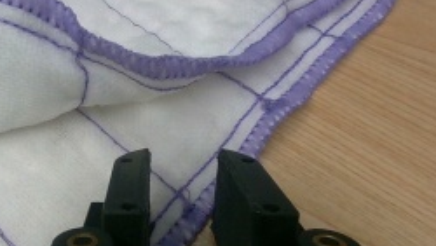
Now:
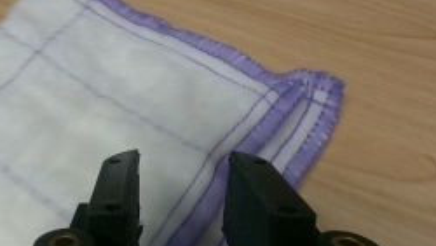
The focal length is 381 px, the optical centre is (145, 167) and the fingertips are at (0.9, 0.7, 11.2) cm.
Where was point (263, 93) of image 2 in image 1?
out of view
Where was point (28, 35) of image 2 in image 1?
out of view
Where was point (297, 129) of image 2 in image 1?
[356, 7]
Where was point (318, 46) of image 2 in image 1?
out of view
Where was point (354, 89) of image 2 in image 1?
out of view
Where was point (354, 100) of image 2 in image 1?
out of view
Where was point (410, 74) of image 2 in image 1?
out of view
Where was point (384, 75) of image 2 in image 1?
out of view
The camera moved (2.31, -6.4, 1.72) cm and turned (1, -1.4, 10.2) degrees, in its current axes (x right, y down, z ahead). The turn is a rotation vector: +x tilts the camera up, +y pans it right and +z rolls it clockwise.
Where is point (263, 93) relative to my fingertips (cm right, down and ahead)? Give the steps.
Match in image 1: out of view, so can't triangulate
Estimated depth ~ 14.7 cm
Right of the camera = (x - centre x) * depth / focal length = (263 - 145) * 14.7 / 381 = 4.6 cm
Down from the camera = (y - centre y) * depth / focal length = (93 - 167) * 14.7 / 381 = -2.9 cm
From the fingertips = (right, down, depth) - fingertips = (4.6, -2.9, 14.7) - (0.9, 0.7, 11.2) = (3.7, -3.6, 3.5) cm
Between the fingers? no
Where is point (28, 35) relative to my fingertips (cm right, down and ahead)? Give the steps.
Match in image 1: out of view, so can't triangulate
Estimated depth ~ 18.7 cm
Right of the camera = (x - centre x) * depth / focal length = (28 - 145) * 18.7 / 381 = -5.7 cm
Down from the camera = (y - centre y) * depth / focal length = (35 - 167) * 18.7 / 381 = -6.5 cm
From the fingertips = (right, down, depth) - fingertips = (-5.7, -6.5, 18.7) - (0.9, 0.7, 11.2) = (-6.6, -7.2, 7.5) cm
Between the fingers? no
